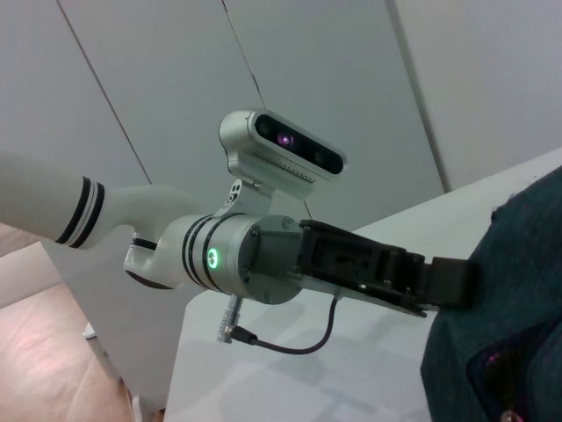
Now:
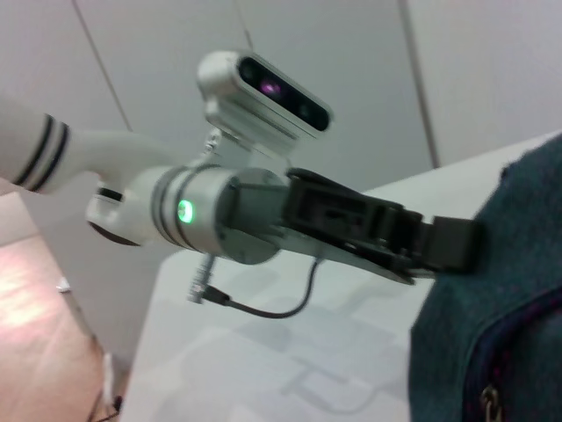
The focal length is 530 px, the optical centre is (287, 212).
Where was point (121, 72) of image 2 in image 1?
[139, 123]
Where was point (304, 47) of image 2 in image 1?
[311, 88]
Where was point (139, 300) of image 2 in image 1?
[164, 342]
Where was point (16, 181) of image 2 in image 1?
[59, 240]
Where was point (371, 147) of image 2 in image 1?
[383, 177]
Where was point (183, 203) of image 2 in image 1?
[212, 251]
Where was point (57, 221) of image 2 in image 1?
[83, 269]
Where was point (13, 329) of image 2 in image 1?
[41, 378]
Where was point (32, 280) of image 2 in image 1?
[58, 328]
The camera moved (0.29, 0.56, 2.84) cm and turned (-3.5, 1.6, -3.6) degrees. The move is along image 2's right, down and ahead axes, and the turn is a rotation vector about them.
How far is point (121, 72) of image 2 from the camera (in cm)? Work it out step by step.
Same point in image 1: (139, 123)
Lens distortion: small
Corrected for the turn = (139, 123) rotated by (3.5, -1.6, 3.6) degrees = (128, 79)
Shift in x = 128 − 121 = 7 px, too small to triangulate
Depth by eye ≈ 104.8 cm
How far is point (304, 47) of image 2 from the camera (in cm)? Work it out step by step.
Same point in image 1: (311, 88)
Lens distortion: small
Corrected for the turn = (311, 88) rotated by (3.5, -1.6, 3.6) degrees = (305, 55)
Shift in y = 55 − 47 = 8 px, too small to triangulate
Depth by eye ≈ 108.2 cm
